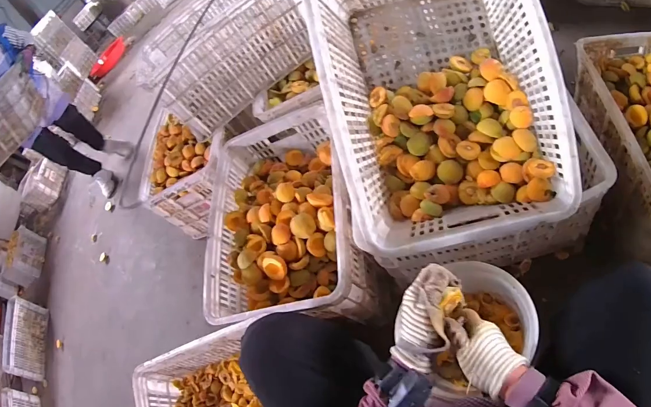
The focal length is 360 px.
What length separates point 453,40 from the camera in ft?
2.293

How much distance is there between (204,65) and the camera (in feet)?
2.871

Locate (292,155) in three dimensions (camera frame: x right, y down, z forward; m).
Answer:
(-0.096, -0.135, 1.003)

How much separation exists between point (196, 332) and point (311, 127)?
2.432 feet

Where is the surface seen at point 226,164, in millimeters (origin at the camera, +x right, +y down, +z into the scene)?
(-277, -109, 963)

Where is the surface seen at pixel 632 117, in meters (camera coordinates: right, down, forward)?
(0.632, -0.198, 0.528)

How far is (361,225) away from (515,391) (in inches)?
13.18

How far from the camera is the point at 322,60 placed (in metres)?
0.528

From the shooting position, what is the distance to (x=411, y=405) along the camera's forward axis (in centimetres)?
33.7

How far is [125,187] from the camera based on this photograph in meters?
1.838

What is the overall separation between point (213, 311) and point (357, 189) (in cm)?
44.8

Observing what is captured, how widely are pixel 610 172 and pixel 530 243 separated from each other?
241mm

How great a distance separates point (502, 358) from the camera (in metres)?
0.345

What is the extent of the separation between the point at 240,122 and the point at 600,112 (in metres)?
1.103

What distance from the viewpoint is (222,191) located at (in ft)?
3.064

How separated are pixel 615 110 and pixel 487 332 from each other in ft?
1.764

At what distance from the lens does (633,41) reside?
1.854 feet

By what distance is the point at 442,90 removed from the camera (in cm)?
66.6
